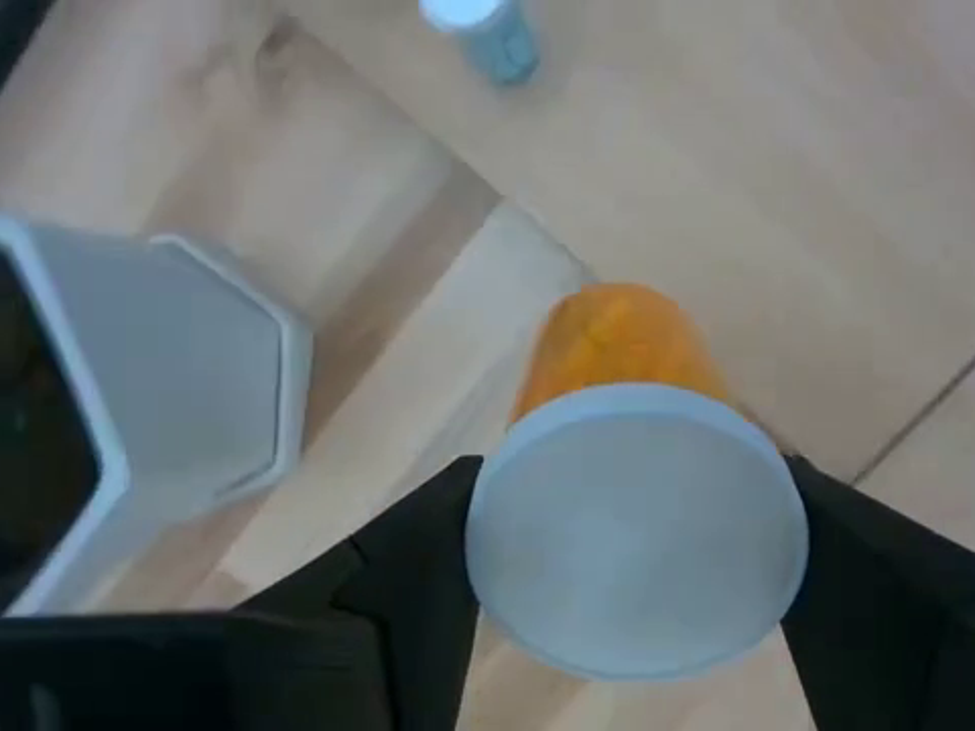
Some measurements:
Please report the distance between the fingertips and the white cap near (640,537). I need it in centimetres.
2.5 cm.
